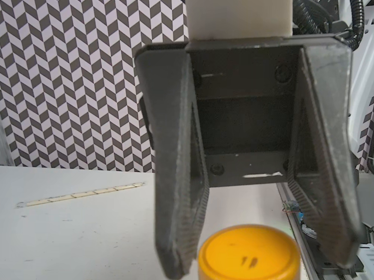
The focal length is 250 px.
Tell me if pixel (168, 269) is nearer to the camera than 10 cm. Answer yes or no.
Yes
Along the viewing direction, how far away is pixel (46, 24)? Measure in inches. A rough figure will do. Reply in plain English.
In camera coordinates, pixel (46, 24) has a depth of 27 in.
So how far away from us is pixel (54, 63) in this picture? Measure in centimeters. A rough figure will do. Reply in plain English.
The camera is separated from pixel (54, 63) by 69 cm.
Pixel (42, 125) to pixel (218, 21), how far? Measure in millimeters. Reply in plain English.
A straight line from pixel (42, 125) to pixel (218, 21) would be 718 mm long.
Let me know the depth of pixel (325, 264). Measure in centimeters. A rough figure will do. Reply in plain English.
The depth of pixel (325, 264) is 30 cm.
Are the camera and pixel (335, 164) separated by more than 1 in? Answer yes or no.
Yes
